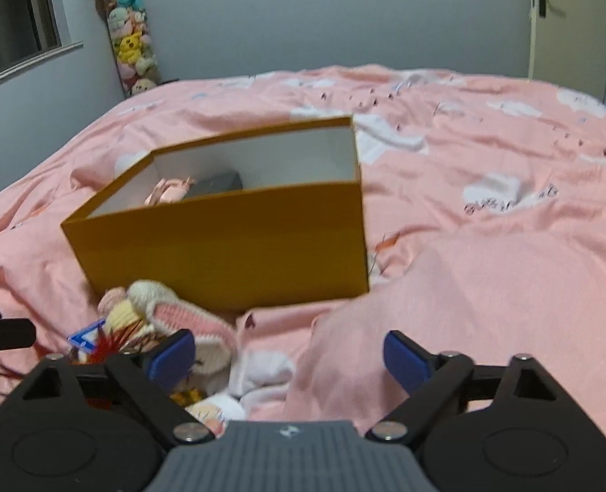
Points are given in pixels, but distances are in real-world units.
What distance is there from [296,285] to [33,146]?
1.701m

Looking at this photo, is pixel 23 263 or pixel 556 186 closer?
pixel 23 263

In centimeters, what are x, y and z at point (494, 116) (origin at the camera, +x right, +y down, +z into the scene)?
(43.6, -29.5, 63.3)

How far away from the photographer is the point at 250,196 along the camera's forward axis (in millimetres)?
237

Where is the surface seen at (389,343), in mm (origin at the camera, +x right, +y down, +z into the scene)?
(33, 37, 122)

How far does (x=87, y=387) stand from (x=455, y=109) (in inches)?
29.57

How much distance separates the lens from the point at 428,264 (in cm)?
21.6

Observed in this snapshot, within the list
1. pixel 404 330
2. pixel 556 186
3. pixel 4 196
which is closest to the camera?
pixel 404 330

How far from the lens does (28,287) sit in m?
0.265

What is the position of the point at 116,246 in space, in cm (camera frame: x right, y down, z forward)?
(-17.2, 0.0, 27.8)

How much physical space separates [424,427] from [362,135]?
53.7cm

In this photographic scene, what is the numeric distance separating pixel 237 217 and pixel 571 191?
1.371 feet

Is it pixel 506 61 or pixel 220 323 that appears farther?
pixel 506 61

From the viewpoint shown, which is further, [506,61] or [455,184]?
[506,61]

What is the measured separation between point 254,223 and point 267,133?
0.690ft

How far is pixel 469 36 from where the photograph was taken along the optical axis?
4.903 ft

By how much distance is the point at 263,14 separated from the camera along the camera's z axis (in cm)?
164.7

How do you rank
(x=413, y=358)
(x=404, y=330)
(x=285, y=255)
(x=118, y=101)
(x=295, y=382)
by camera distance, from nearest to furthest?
(x=413, y=358)
(x=404, y=330)
(x=295, y=382)
(x=285, y=255)
(x=118, y=101)

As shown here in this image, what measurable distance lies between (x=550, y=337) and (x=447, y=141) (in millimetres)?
438

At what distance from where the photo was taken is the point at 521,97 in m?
0.737

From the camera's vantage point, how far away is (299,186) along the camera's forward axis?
9.07 inches

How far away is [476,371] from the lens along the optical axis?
82 mm

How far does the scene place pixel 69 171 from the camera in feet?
1.642
